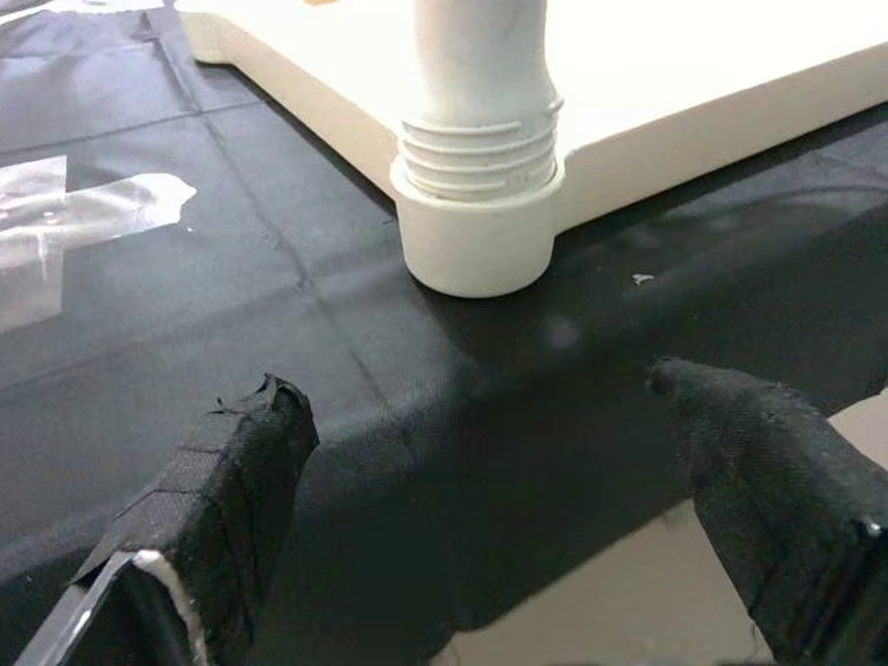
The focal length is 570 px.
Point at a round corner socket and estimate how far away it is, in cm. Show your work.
Position in the image: (466, 249)
Opposite edges: (400, 226), (554, 230)
Span in pixels = √((554 − 400)² + (230 − 226)²) = 154 px
True span ≈ 4.9 cm
Depth = focal length × true span / span in pixels = 570 × 4.9 / 154 = 18.1 cm
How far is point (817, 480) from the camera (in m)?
0.066
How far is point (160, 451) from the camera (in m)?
0.149
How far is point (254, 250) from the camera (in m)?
0.221
